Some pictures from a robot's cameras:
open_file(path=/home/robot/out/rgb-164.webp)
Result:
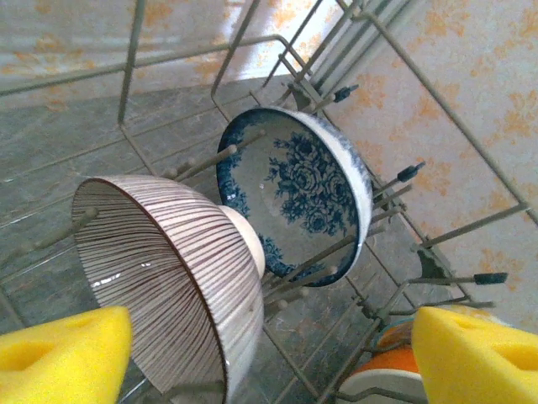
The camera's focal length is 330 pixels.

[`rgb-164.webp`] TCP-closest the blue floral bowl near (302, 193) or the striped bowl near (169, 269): The striped bowl
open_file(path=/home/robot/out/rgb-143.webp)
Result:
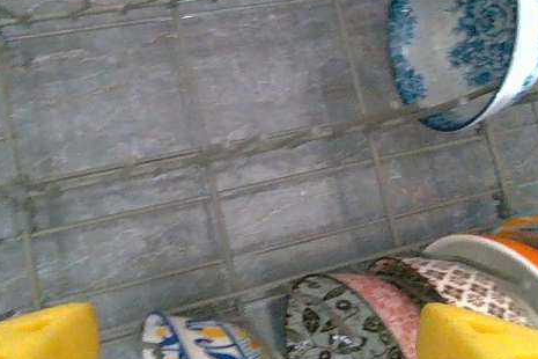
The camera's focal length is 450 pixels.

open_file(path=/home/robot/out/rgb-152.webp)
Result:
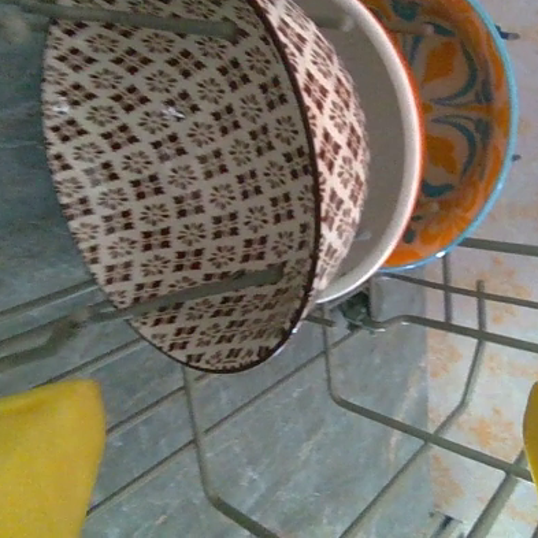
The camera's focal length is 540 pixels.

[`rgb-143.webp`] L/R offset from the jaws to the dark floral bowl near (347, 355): 2.2 in right
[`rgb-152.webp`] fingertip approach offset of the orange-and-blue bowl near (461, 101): 5.6 in
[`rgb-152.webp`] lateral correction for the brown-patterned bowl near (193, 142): 1.7 in left
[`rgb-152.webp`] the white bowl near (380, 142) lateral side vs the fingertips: Right
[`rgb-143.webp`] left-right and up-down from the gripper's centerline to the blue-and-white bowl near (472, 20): 5.3 in right / 1.0 in up
